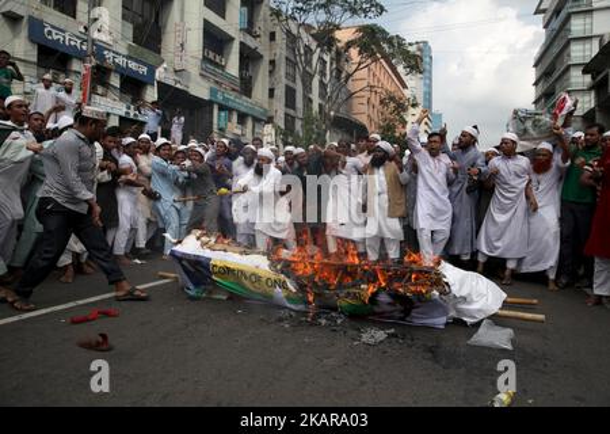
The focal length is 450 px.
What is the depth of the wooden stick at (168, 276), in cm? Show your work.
Edges: (157, 273), (180, 277)
Actual size ≈ 28.5 cm
Size in the image = √((180 − 157)² + (277 − 273)²) = 23 px
Distance from the camera = focal length × actual size ÷ size in the image = 450 × 28.5 ÷ 23 = 557.6 cm
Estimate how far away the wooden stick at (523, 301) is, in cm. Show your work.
Edges: (504, 300), (538, 302)
Actual size ≈ 35.6 cm
Size in the image = √((538 − 504)² + (302 − 300)²) = 34 px
Distance from the camera = focal length × actual size ÷ size in the image = 450 × 35.6 ÷ 34 = 471.2 cm
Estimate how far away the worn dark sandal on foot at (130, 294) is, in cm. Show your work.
Edges: (115, 294), (149, 295)
Actual size ≈ 34.5 cm
Size in the image = √((149 − 115)² + (295 − 294)²) = 34 px
Distance from the camera = focal length × actual size ÷ size in the image = 450 × 34.5 ÷ 34 = 456.6 cm
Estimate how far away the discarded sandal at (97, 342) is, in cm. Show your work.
Edges: (78, 346), (108, 335)
Actual size ≈ 22.5 cm
Size in the image = √((108 − 78)² + (346 − 335)²) = 32 px
Distance from the camera = focal length × actual size ÷ size in the image = 450 × 22.5 ÷ 32 = 316.4 cm
